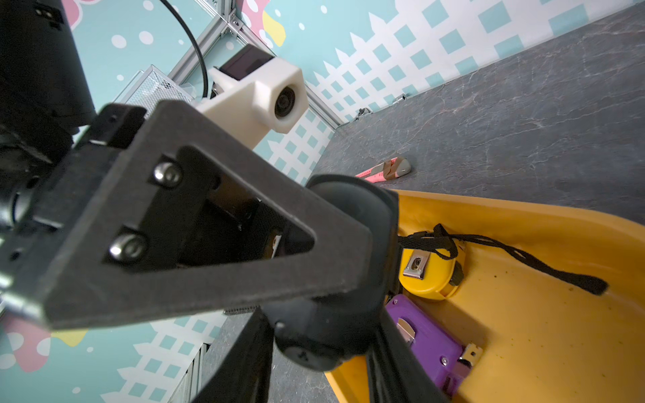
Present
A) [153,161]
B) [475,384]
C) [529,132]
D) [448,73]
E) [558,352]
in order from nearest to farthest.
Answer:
[153,161], [558,352], [475,384], [529,132], [448,73]

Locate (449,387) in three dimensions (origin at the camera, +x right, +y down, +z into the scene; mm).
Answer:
(94, 127, 159)

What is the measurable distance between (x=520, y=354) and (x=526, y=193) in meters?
0.122

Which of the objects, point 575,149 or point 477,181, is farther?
point 477,181

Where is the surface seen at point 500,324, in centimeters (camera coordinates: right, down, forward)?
(13.5, 8.9, 16.6)

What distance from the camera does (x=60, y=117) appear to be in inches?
4.42

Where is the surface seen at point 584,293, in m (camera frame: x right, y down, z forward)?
(0.169, 0.058, 0.142)

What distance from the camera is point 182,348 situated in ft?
1.994

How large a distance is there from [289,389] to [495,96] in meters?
0.440

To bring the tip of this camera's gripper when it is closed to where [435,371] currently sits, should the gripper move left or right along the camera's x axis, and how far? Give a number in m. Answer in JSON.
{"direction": "right", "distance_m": 0.082}

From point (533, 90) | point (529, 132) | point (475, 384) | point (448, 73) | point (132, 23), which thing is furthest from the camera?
point (132, 23)

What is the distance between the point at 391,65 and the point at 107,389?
957 millimetres

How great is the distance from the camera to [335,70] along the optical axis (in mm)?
566

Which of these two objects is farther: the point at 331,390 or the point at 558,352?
the point at 331,390

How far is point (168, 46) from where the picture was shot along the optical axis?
0.569m

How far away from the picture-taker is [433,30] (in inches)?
14.37

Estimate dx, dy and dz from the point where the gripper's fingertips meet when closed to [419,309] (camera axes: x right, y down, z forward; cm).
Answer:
(8.6, 4.0, 9.5)

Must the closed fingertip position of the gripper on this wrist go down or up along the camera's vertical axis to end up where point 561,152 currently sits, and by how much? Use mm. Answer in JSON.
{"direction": "up", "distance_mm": 85}

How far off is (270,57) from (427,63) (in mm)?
384

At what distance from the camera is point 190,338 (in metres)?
0.616

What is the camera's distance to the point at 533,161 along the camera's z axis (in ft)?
0.685

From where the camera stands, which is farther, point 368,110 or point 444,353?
point 368,110

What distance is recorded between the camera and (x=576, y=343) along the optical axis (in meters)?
0.135

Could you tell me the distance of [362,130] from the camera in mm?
555

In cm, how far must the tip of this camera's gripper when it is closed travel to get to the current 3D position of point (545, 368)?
15.4

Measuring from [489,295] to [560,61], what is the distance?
0.247 metres

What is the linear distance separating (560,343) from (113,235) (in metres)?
0.233
